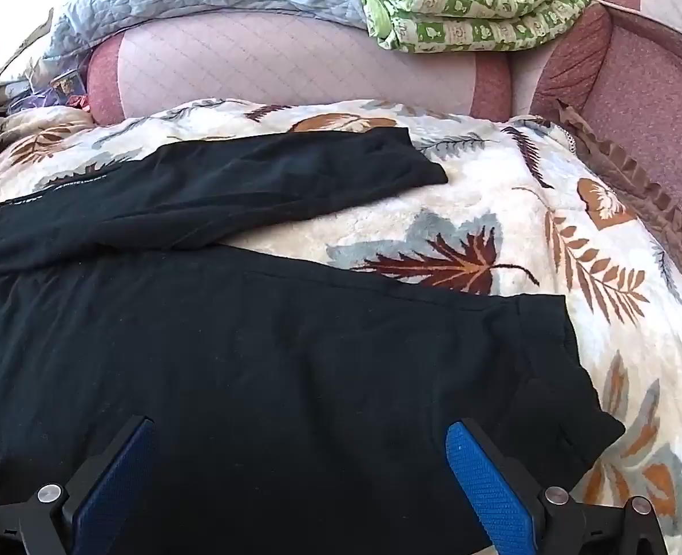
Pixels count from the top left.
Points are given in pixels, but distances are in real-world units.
Question: Say how far the spot at [164, 153] is from the spot at [413, 325].
Answer: approximately 11.7 inches

Question: What's the depth to the spot at [396, 546]?
Answer: approximately 4.2 inches

Question: Tell me how far it is between the spot at [396, 546] and the spot at [452, 274].
Answer: approximately 6.9 inches

Question: How much distance separates the camera from the spot at [592, 350]?
Answer: approximately 7.5 inches

Question: Depth of the spot at [29, 123] from the viewer?
Answer: approximately 16.2 inches

Question: I want to know how far the spot at [413, 325] is from the camera.
Answer: approximately 7.3 inches

Question: Estimate depth: the spot at [452, 274].
Answer: approximately 9.3 inches

